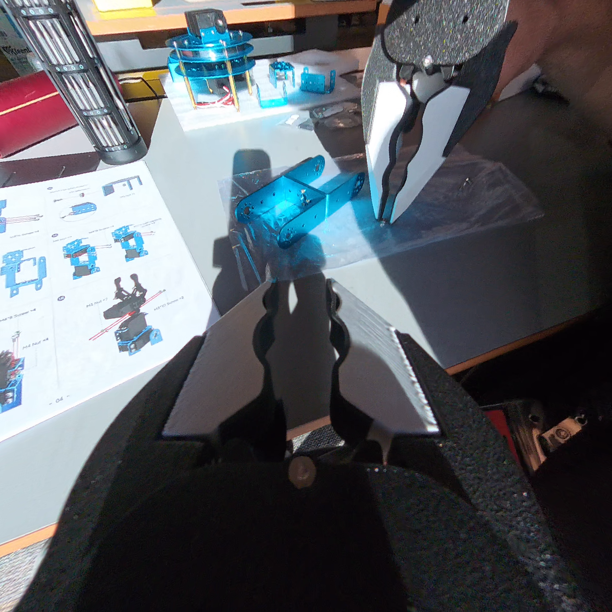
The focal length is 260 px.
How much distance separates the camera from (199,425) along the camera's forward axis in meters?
0.064

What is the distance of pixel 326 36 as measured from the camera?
1.079 metres

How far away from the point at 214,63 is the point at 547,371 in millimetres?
534

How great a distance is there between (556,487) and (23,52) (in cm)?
465.4

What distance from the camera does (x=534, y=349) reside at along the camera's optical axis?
0.187 m

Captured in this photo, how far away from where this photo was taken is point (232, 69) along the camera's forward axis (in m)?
0.367

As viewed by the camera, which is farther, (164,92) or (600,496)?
(164,92)

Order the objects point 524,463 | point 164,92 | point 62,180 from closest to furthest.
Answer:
point 524,463
point 62,180
point 164,92

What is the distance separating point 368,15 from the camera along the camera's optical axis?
1.408 meters

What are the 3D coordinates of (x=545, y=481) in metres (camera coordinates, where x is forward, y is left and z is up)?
(0.157, -0.147, -0.107)

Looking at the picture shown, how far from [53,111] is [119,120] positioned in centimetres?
14.7

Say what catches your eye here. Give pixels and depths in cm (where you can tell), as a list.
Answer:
- red box (30, 109): 32.9 cm
- open instruction booklet (83, 281): 21.0 cm
- blue metal bracket assembly (291, 202): 26.8 cm
- clear plastic sheet (463, 198)
- blue round layered assembly (208, 62): 36.7 cm
- black cylindrical rack (76, 76): 25.6 cm

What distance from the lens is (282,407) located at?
0.507 feet

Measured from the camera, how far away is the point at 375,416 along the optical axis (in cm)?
6.6

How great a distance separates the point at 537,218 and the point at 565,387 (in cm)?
16.0

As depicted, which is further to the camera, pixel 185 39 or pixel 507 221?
pixel 185 39

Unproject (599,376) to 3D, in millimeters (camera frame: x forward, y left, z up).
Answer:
(172, -197, -47)

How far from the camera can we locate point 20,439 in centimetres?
14.4
